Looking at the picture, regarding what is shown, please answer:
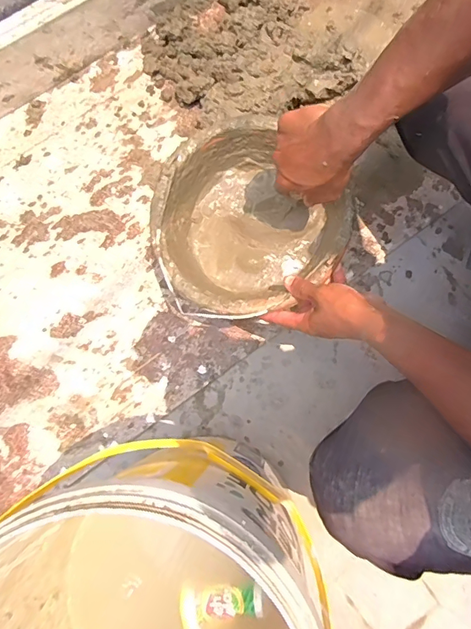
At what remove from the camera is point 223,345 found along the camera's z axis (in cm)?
68.0

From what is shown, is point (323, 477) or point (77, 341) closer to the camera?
point (323, 477)

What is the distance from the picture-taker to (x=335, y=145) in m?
0.382

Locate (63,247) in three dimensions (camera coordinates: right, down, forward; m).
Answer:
(-0.271, -0.117, 0.728)

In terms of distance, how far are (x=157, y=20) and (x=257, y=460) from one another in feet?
2.444

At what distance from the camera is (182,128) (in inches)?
27.97

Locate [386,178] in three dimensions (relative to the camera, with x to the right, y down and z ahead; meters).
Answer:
(0.258, -0.232, 0.666)

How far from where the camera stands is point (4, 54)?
653mm

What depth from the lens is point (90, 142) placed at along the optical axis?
0.734 meters

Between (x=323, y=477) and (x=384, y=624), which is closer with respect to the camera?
(x=323, y=477)

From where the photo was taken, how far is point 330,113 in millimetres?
377

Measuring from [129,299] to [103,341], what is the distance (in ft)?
0.244

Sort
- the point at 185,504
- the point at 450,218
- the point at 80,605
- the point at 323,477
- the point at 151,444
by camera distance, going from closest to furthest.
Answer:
1. the point at 185,504
2. the point at 323,477
3. the point at 151,444
4. the point at 80,605
5. the point at 450,218

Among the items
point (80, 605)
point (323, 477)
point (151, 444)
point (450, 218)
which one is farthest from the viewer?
point (450, 218)

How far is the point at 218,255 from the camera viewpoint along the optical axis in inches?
23.72

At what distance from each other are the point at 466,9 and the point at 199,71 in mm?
517

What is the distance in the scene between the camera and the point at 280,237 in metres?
0.581

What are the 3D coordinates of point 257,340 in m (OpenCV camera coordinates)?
(0.041, 0.035, 0.677)

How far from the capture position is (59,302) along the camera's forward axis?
72.0cm

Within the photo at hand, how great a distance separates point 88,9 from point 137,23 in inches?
3.89

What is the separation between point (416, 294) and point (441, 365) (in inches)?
12.40

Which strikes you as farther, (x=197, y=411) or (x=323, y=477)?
(x=197, y=411)

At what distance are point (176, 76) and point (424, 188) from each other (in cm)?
46.9
